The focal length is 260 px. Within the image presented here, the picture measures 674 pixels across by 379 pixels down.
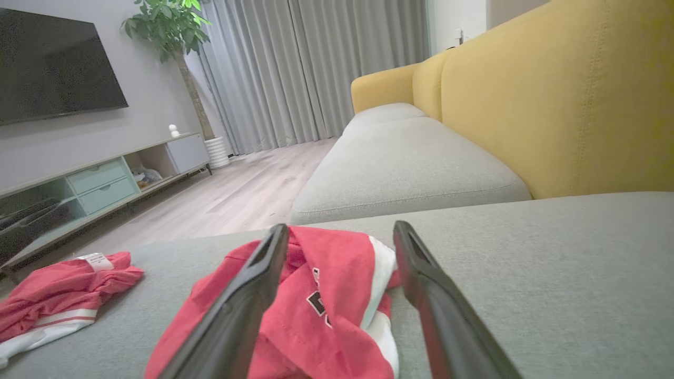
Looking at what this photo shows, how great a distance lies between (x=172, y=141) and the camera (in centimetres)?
246.9

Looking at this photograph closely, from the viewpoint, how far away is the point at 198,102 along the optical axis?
305.6 cm

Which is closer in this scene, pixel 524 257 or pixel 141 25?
pixel 524 257

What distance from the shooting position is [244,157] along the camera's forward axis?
3.654 metres

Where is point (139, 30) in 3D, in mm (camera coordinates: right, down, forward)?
(-2037, -1862, 2570)

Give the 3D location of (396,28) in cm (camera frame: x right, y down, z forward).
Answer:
(70.3, -216.8, 304.8)

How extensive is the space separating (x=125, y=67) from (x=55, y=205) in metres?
1.611

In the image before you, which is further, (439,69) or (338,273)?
(439,69)

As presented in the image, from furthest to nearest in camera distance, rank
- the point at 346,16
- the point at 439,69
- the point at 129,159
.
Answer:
the point at 346,16, the point at 129,159, the point at 439,69

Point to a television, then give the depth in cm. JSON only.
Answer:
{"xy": [53, 63], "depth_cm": 179.4}

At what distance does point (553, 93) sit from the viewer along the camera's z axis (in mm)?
469

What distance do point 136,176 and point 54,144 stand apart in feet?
1.875

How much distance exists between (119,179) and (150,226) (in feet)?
1.789

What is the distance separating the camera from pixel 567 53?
0.425 metres

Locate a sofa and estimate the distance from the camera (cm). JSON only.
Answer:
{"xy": [553, 105], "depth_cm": 47.2}

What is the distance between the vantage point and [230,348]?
0.062 meters

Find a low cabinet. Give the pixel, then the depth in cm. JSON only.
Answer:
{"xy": [100, 178], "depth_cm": 183.8}

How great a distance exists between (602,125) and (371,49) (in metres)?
3.324

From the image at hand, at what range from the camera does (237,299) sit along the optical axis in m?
0.073

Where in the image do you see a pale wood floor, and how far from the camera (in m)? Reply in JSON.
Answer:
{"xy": [248, 189], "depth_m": 2.139}

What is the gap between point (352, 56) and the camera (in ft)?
10.606

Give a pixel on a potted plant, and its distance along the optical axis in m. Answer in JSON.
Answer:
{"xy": [174, 26], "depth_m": 2.668}
